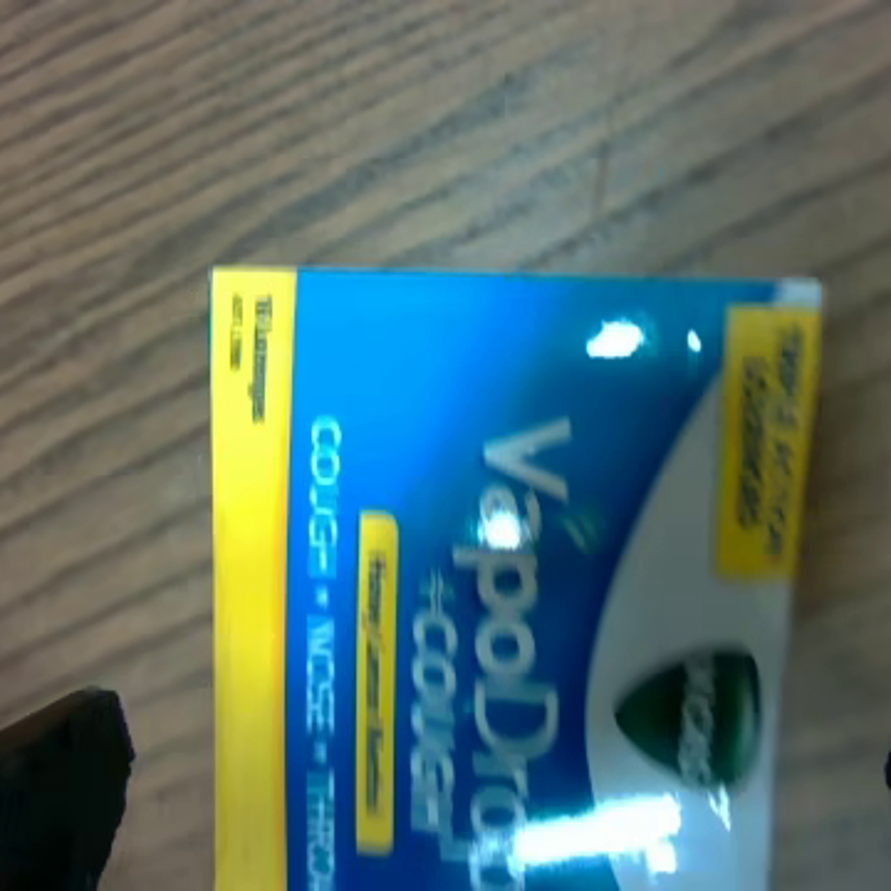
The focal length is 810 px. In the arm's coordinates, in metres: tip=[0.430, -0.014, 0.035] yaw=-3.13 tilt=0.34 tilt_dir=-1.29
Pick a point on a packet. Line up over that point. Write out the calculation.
Packet: at (513, 441)
Spot straight below the gripper: (505, 695)
Gap right in the picture ≈ 0.001 m
Gap up in the picture ≈ 0.034 m
Picture right, in the arm's axes = (cos(yaw), sin(yaw)) = (cos(-3.13), sin(-3.13)) = (-1.000, -0.012)
Picture up, in the arm's axes = (-sin(yaw), cos(yaw)) = (0.012, -1.000)
Move = gap right * picture right + gap up * picture up = 0.001 * (-1.000, -0.012) + 0.034 * (0.012, -1.000) = (-0.001, -0.034) m
Target = tip + move = (0.430, -0.014) + (-0.001, -0.034) = (0.429, -0.048) m
Length of the move = sqrt((-0.001)^2 + (-0.034)^2) = 0.034 m
Lined up before moving (within 0.02 m)? 0.034 >= 0.02, so no
